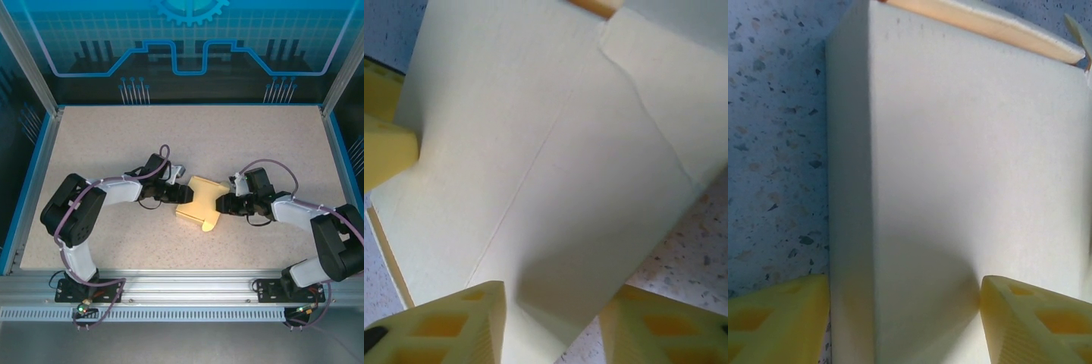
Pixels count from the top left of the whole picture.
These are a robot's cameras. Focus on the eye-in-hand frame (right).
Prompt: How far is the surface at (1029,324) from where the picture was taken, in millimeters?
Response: 62

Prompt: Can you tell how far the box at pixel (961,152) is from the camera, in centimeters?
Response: 8.6

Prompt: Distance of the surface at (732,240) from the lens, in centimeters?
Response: 8.6

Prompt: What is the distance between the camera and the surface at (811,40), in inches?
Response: 3.9

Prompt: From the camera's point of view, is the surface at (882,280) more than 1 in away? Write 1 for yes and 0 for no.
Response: 1

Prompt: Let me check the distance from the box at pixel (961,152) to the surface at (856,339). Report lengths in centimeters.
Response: 6.1

